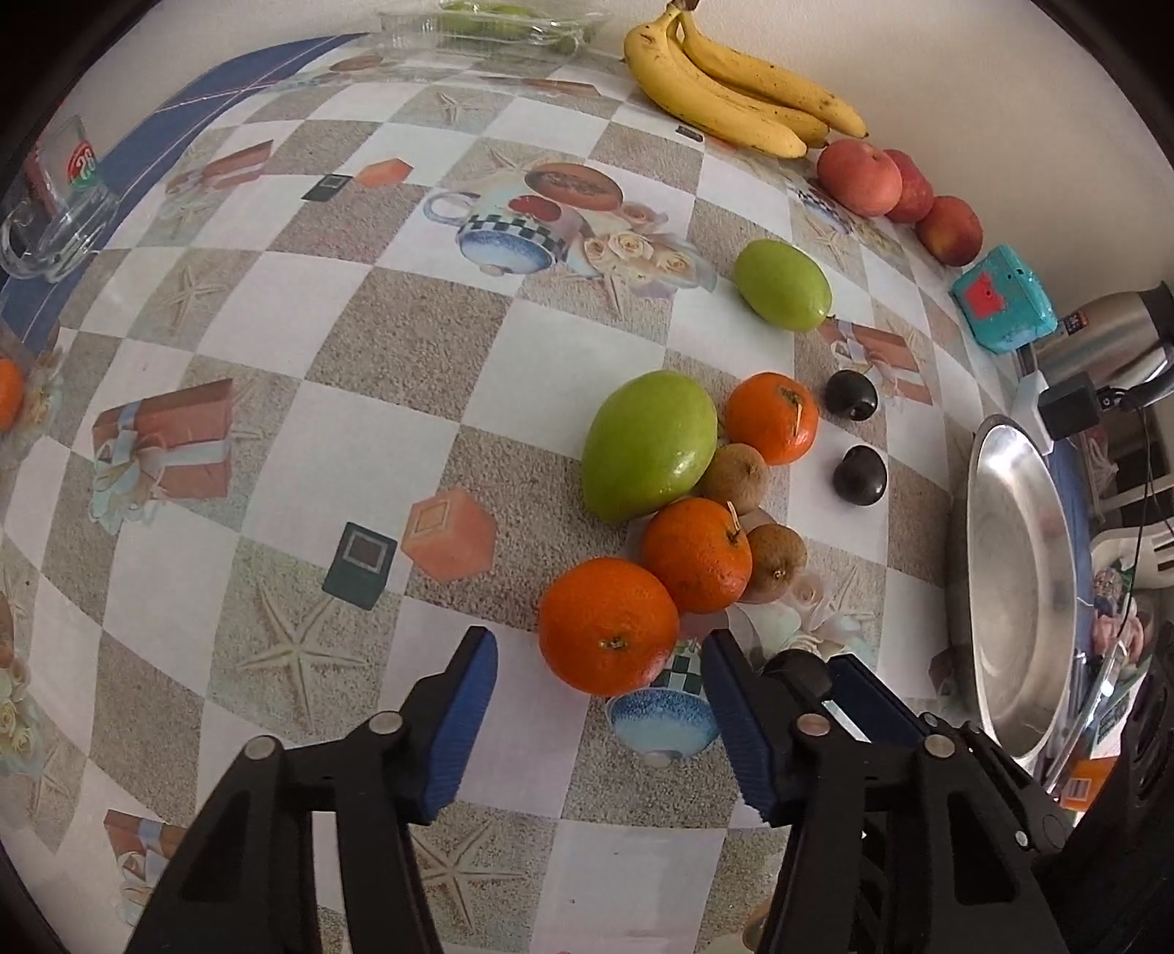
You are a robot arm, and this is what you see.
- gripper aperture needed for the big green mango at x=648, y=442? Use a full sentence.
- To grasp the big green mango at x=648, y=442, the gripper must open about 4.9 cm.
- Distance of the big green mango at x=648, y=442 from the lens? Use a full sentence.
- From where the picture was taken, the big green mango at x=648, y=442 is about 13.0 cm away.
